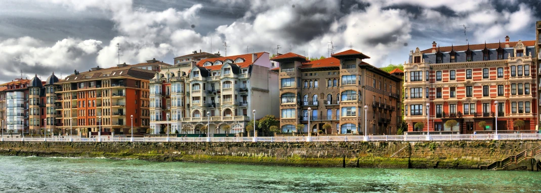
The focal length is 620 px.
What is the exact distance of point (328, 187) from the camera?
48062mm

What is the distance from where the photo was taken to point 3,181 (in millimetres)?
55469

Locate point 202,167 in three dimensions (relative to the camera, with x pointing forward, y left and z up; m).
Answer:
(67.06, 7.32, -7.73)

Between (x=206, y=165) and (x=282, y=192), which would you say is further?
(x=206, y=165)

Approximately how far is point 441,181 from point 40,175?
3757cm

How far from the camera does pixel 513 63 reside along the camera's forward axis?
253 ft

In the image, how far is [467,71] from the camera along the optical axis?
79.8 m

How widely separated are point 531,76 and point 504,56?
4090 mm

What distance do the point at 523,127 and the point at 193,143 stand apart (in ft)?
135

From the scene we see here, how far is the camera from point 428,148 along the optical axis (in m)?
62.2

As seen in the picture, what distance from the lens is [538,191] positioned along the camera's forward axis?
44.1 m

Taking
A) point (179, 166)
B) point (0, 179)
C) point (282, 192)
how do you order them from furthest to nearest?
point (179, 166) → point (0, 179) → point (282, 192)

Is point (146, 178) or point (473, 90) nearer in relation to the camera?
point (146, 178)

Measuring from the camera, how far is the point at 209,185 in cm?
5059

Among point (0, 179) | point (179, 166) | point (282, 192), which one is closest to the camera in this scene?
point (282, 192)

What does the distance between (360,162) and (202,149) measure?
21119mm

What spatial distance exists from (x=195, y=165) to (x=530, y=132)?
38.8m

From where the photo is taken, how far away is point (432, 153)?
61.8 m

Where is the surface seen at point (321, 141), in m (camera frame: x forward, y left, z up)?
(67.75, -5.52, -4.94)

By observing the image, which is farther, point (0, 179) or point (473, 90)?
point (473, 90)

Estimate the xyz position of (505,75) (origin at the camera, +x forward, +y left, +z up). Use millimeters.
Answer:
(78250, -29582, 2710)

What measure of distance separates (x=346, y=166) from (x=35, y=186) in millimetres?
30693

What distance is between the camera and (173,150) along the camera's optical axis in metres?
79.1
